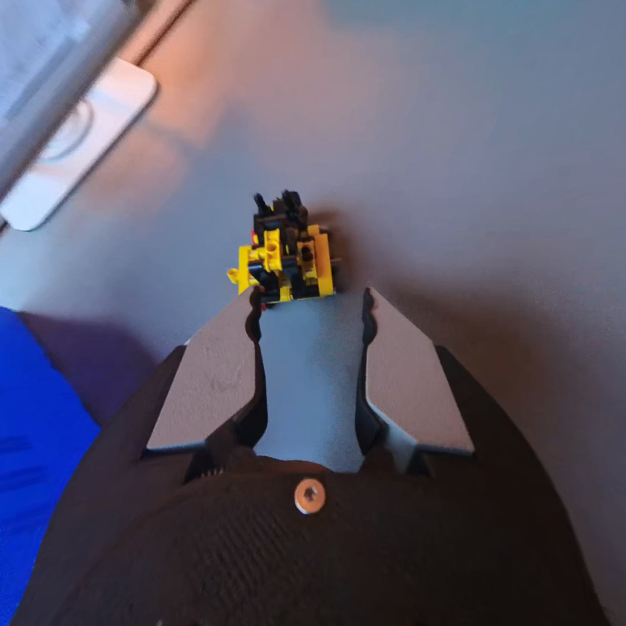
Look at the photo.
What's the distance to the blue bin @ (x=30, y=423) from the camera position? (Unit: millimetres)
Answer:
159
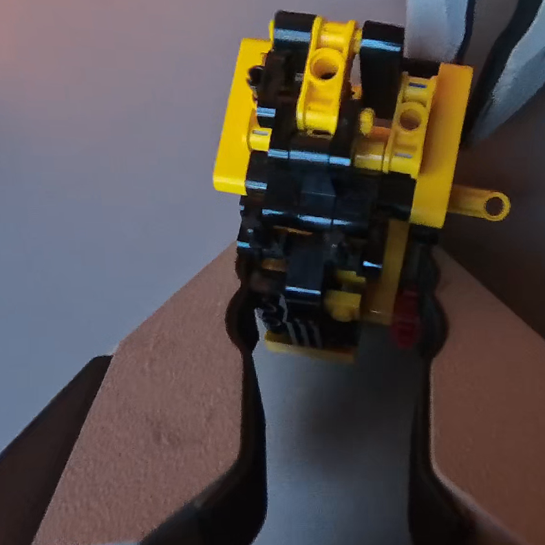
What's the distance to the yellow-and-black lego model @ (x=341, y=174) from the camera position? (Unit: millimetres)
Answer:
105
